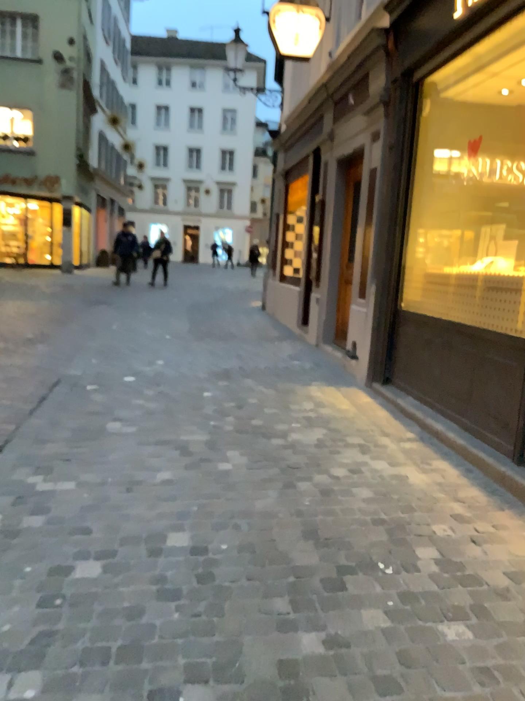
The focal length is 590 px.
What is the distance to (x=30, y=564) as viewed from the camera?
2248mm

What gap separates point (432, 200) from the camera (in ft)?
14.9

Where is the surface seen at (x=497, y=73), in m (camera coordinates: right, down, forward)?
(1.67, -1.90, 4.14)

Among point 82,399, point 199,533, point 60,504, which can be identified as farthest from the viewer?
point 82,399

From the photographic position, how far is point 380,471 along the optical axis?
3295 mm

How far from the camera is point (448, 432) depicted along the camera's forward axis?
391 centimetres

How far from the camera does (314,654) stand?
1.81 m

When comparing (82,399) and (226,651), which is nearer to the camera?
(226,651)

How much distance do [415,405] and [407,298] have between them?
2.97 feet

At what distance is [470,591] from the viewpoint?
7.15ft

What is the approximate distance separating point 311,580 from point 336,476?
104 cm

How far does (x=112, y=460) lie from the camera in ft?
10.9

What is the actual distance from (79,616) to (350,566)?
102cm

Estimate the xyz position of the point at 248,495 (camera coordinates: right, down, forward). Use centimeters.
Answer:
(-6, 76, 292)

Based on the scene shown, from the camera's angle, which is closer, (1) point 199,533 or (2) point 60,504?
(1) point 199,533

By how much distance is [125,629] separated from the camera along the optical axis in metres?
1.89

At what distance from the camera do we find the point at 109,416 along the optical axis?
411 centimetres

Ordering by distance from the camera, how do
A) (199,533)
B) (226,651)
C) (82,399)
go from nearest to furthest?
(226,651) < (199,533) < (82,399)

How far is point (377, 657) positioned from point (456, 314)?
2872 millimetres

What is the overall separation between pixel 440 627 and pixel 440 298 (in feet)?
9.90

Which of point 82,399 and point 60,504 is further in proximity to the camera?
point 82,399

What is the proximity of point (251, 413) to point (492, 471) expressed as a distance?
172cm

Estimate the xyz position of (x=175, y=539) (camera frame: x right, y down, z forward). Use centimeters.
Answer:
(-36, 83, 247)
